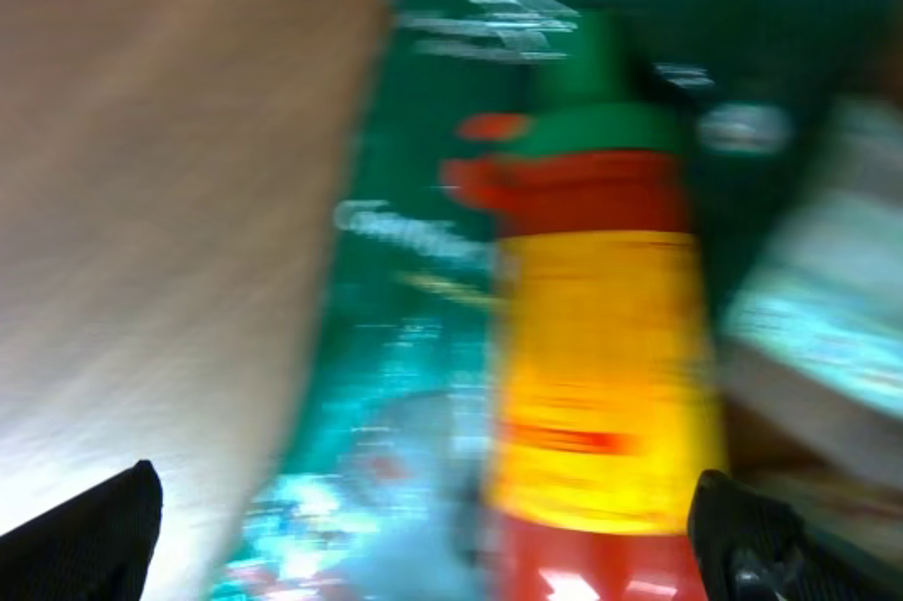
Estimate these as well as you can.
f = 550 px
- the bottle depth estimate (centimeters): 13
